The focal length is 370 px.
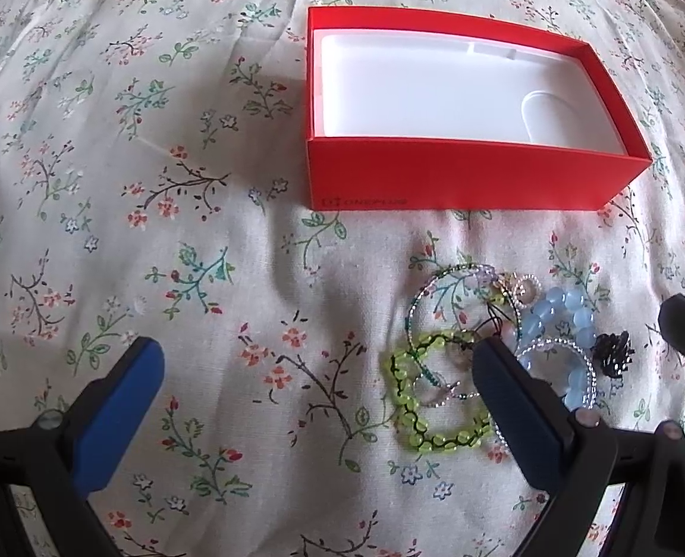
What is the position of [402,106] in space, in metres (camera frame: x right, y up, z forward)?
(0.030, 0.080, 0.157)

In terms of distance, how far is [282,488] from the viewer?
5.48 inches

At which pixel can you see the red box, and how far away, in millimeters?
(449, 184), 158 millimeters

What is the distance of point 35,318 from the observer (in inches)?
5.82

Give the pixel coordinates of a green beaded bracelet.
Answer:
[425, 416]

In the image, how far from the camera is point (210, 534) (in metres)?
0.130

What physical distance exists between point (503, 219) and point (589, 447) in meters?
0.146

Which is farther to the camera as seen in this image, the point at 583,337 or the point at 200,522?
the point at 583,337

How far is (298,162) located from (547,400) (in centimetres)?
15.9

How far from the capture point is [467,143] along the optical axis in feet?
0.419

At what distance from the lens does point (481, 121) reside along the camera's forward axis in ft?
0.517

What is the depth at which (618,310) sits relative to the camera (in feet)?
0.550

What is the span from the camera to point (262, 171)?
0.179 meters

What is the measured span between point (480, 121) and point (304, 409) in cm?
15.7

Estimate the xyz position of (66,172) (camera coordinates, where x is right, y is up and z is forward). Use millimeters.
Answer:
(-172, 62, 173)

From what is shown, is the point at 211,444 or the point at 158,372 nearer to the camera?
the point at 158,372

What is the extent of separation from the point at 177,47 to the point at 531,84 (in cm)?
23.4

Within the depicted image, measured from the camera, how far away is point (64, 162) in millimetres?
175

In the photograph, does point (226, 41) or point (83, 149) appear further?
point (226, 41)
